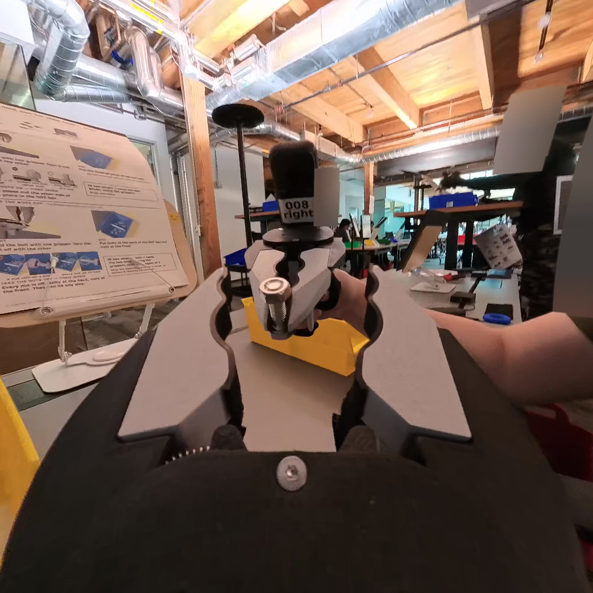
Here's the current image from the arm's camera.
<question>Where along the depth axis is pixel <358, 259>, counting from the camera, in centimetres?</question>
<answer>473.6</answer>
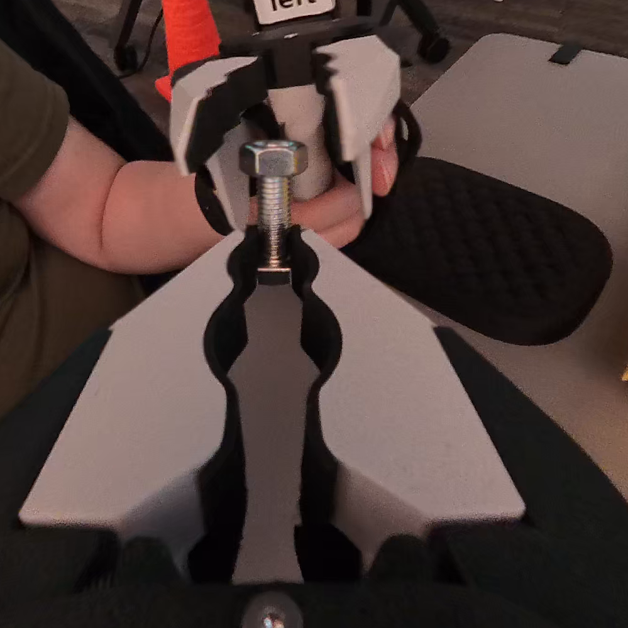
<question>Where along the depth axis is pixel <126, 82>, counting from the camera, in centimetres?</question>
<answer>193.1</answer>
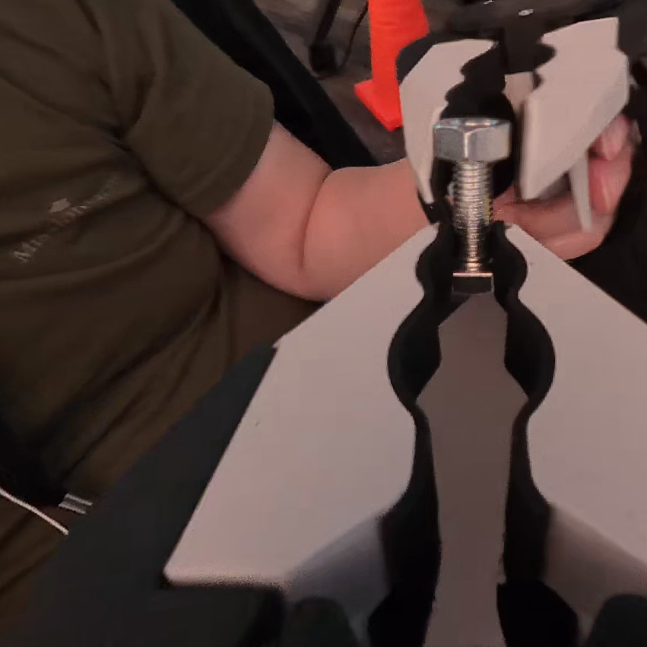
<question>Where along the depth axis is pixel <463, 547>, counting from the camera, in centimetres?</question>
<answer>29.5</answer>
